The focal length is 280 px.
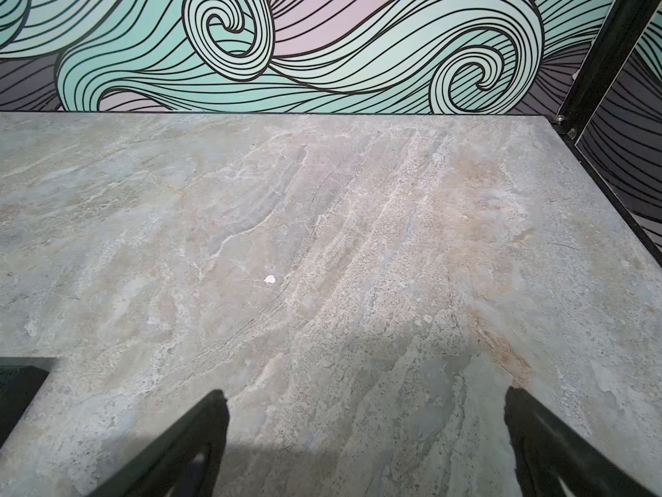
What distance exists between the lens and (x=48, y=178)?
33.3cm

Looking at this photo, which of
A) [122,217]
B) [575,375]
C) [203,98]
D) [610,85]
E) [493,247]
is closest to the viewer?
[575,375]

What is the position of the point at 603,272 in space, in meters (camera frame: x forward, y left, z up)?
(0.197, -0.215, -0.018)

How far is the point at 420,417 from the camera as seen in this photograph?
0.513ft

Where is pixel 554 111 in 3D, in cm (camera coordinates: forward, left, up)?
(37.6, -33.1, 19.0)

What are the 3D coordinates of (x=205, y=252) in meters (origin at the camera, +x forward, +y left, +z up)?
(0.249, 0.103, -0.003)

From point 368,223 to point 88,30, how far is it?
1.451ft

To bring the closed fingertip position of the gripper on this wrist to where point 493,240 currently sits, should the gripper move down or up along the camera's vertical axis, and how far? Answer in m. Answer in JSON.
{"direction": "up", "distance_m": 0.056}

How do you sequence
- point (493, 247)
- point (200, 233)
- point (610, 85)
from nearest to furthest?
point (493, 247) < point (200, 233) < point (610, 85)

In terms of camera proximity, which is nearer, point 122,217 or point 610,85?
point 122,217

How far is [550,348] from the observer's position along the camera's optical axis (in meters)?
0.17

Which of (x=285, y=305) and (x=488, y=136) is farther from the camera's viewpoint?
(x=488, y=136)

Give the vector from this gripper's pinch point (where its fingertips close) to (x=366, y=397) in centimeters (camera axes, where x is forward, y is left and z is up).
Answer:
(7.2, -1.1, -3.4)

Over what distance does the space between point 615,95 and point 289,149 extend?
411 millimetres

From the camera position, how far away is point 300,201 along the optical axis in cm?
27.8

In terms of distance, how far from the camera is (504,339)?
17.6cm

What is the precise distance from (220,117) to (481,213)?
0.35 m

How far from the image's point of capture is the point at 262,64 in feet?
1.29

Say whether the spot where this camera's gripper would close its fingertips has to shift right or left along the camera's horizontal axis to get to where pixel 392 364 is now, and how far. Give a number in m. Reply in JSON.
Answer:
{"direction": "right", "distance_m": 0.029}

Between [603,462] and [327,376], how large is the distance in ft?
0.45

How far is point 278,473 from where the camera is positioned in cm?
15.0

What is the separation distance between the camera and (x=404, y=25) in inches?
13.43

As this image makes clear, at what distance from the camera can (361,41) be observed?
360 millimetres

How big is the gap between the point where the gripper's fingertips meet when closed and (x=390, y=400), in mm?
82

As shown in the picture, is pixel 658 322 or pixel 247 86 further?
pixel 247 86

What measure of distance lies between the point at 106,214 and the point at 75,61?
0.939ft
